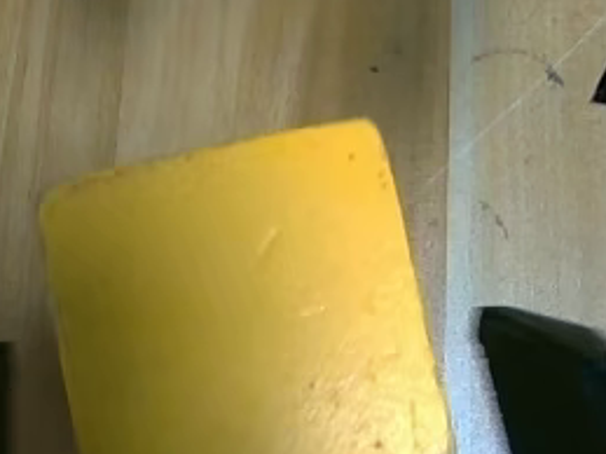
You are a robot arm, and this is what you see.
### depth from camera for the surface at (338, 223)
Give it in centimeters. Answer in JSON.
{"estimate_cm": 11.5}

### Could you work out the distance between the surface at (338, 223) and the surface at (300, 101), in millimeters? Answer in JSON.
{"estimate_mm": 123}

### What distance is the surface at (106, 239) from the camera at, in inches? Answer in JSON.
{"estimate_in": 4.4}

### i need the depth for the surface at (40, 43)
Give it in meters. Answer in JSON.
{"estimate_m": 0.227}

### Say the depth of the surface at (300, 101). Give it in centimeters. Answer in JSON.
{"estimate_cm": 23.4}

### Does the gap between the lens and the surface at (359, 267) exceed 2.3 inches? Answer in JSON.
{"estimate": true}

